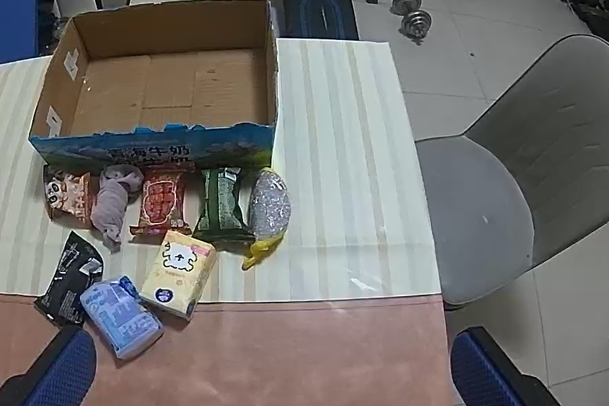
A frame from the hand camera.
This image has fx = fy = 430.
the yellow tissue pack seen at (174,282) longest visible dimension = 9 centimetres
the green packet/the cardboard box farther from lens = The cardboard box
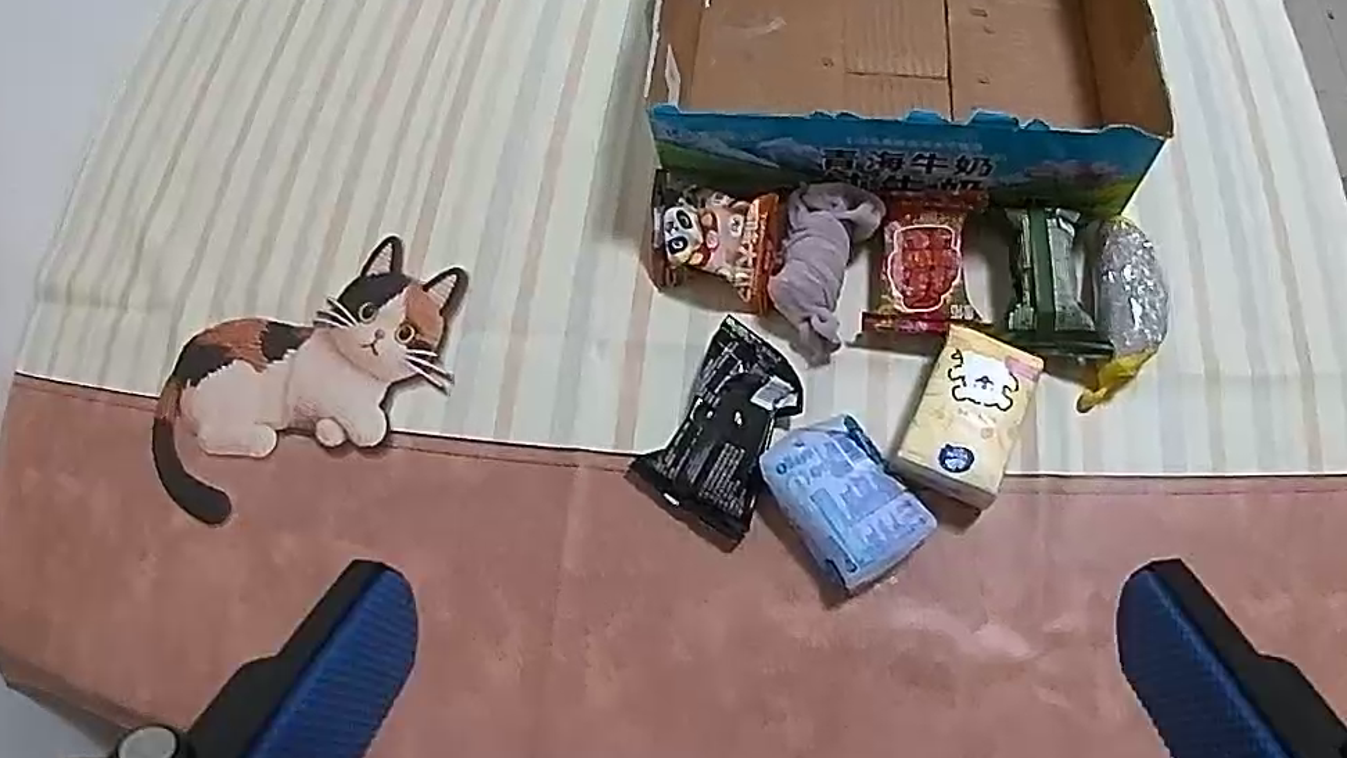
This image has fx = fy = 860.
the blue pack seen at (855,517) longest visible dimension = 9 centimetres
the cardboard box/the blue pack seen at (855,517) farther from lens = The cardboard box
